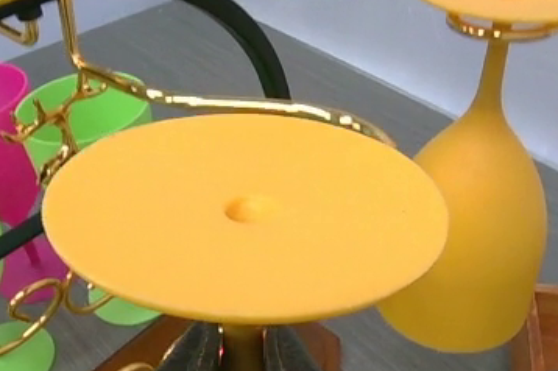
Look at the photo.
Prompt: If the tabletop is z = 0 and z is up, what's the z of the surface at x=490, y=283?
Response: 0.132 meters

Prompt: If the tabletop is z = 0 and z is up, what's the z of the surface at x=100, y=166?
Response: 0.279 meters

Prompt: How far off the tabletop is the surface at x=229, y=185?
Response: 0.277 meters

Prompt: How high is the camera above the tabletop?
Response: 0.350 meters

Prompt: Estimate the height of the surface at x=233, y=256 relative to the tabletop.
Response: 0.278 meters

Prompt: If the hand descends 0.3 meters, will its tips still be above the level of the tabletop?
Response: No

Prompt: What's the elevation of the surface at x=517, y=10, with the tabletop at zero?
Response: 0.258 meters

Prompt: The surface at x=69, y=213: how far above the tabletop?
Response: 0.281 meters

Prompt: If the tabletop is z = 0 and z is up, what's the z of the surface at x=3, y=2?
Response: 0.283 meters

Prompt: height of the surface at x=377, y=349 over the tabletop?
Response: 0.000 meters

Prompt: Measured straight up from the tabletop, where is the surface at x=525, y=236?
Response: 0.154 meters

